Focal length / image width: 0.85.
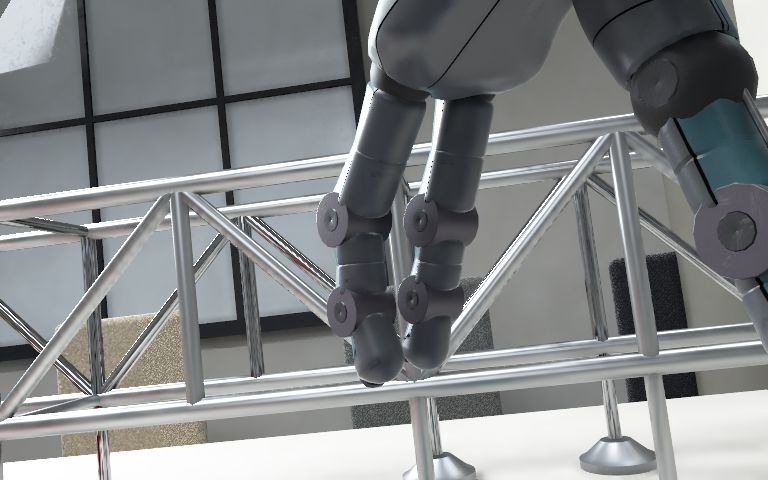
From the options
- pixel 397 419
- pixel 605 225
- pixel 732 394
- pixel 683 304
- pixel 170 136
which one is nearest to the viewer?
pixel 732 394

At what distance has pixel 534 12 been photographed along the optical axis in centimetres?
20.9

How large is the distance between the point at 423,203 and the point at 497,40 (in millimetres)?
69

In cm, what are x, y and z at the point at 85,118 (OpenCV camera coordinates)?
(-133.7, -54.4, 293.0)

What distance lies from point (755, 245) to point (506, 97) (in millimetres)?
2747

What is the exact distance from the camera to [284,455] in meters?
1.041

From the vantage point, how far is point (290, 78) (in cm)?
285.8

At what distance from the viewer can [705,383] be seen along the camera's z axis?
192.6 cm

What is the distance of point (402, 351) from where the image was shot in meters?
0.249

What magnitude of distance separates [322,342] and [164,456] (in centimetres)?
165.2

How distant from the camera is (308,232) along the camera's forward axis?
2.792m

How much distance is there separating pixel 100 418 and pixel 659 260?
1.793 metres

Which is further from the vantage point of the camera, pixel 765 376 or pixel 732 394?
pixel 765 376

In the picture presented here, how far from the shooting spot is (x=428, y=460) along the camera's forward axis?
1.970 feet

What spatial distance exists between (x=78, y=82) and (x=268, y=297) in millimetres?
1323

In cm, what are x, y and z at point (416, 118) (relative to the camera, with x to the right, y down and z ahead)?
(1.2, -4.4, 23.6)

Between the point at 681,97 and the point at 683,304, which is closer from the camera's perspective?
the point at 681,97

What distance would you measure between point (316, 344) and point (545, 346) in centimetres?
208.5

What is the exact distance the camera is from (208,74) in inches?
114.24

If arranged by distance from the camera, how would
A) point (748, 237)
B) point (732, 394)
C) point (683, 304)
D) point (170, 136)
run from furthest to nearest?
point (170, 136), point (683, 304), point (732, 394), point (748, 237)

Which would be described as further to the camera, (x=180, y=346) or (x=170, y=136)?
(x=170, y=136)

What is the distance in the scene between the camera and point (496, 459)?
2.841ft

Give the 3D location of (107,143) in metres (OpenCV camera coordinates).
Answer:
(-1.237, -0.432, 2.927)
